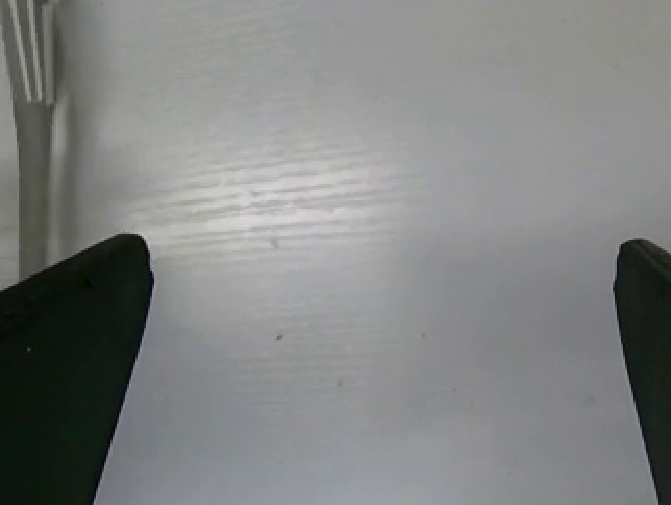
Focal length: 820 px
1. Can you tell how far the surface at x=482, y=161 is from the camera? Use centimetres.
32.4 cm
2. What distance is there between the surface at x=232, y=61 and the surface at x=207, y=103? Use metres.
0.020 m
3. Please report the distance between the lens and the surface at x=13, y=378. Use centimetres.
10.9 cm
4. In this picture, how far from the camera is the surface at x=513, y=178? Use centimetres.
32.2 cm
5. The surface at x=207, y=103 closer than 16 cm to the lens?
no
